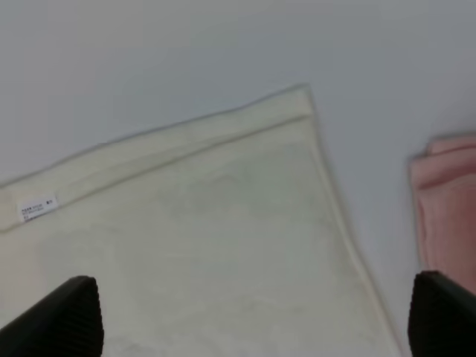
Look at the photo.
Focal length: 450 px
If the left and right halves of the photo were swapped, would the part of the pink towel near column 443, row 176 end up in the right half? no
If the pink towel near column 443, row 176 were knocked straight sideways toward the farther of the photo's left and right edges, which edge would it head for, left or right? left
